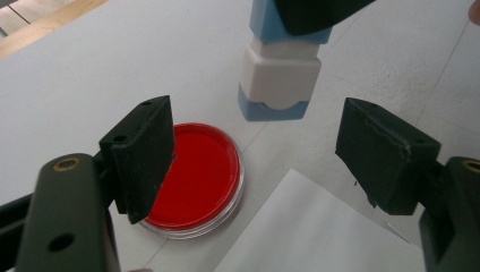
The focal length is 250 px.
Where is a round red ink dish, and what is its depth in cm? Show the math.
Location: (198, 175)
Endpoints: (181, 238), (219, 129)
Apparent span = sqrt((219 - 181)^2 + (238 - 129)^2) = 115 px
True span: about 7.5 cm
Distance = focal length * true span / apparent span = 250 * 7.5 / 115 = 16.3 cm
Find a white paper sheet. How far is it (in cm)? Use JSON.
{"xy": [316, 232], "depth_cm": 14.7}
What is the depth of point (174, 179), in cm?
16.1
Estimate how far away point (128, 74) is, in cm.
24.4
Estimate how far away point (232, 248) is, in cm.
14.6
